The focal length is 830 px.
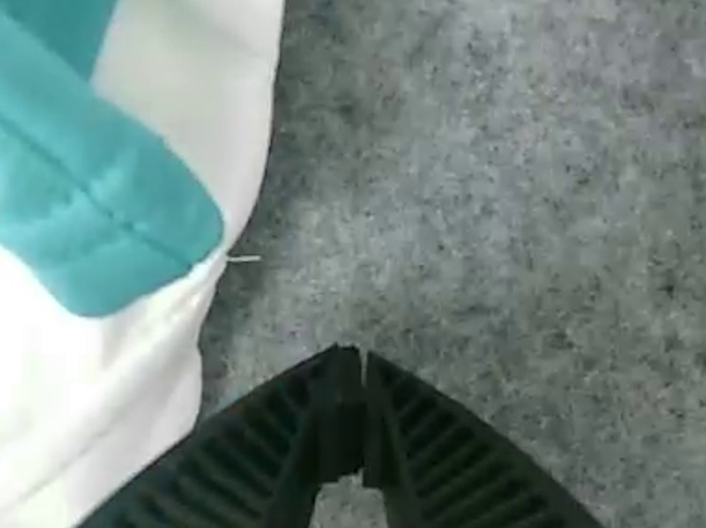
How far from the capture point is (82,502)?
0.118 m

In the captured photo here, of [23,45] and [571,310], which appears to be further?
[571,310]

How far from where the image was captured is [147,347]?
11.3 centimetres

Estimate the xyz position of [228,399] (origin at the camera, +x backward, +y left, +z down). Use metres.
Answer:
(-0.139, 0.020, 0.022)

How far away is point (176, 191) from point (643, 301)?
8.4 cm

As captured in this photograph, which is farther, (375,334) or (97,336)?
(375,334)

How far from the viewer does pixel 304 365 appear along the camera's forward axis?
0.123 metres

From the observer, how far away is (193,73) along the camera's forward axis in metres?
0.116

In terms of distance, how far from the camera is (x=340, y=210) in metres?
0.140

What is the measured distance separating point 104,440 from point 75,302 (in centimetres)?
3.3

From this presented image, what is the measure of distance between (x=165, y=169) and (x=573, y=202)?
0.077 meters

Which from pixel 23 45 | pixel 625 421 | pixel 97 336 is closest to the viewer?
pixel 23 45

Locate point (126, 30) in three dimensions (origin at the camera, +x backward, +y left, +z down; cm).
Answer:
(-11.0, 2.9, -3.0)

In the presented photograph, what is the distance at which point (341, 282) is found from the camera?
0.139 m

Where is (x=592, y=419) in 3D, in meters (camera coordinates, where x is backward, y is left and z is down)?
(-0.135, -0.039, 0.025)

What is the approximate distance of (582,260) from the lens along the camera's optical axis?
13.7 cm

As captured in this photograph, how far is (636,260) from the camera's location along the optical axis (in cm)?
13.6

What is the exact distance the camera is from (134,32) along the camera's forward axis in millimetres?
111

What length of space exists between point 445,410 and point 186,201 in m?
0.047

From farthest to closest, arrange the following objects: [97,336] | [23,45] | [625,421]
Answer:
[625,421] → [97,336] → [23,45]

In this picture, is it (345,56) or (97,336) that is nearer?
(97,336)

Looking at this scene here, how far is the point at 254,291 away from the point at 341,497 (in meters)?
0.036
